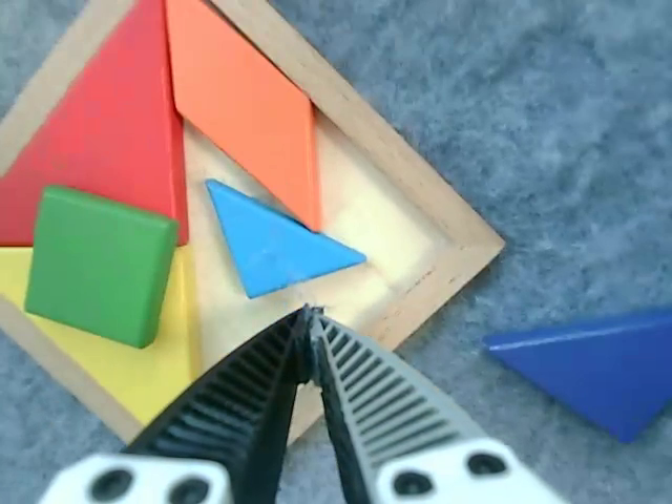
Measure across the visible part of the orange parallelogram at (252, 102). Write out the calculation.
Actual size ≈ 2.4 cm
Edge pixels: (216, 144), (279, 72)
Size in pixels = √((279 − 216)² + (144 − 72)²) = 96 px
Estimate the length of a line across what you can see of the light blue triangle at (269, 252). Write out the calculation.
Actual size ≈ 2.4 cm
Edge pixels: (247, 295), (288, 216)
Size in pixels = √((288 − 247)² + (295 − 216)²) = 89 px
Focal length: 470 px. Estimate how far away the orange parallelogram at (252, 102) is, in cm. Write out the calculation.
Depth = focal length × actual size / size in pixels = 470 × 2.4 / 96 = 11.8 cm
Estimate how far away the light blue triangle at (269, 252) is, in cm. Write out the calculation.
Depth = focal length × actual size / size in pixels = 470 × 2.4 / 89 = 12.7 cm
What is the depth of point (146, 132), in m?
0.123
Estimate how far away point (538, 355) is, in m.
0.123
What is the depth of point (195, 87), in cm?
12.0
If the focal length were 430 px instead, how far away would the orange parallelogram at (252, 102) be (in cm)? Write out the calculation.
Depth = focal length × actual size / size in pixels = 430 × 2.4 / 96 = 10.8 cm
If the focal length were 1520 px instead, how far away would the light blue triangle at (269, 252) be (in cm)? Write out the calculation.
Depth = focal length × actual size / size in pixels = 1520 × 2.4 / 89 = 41.0 cm
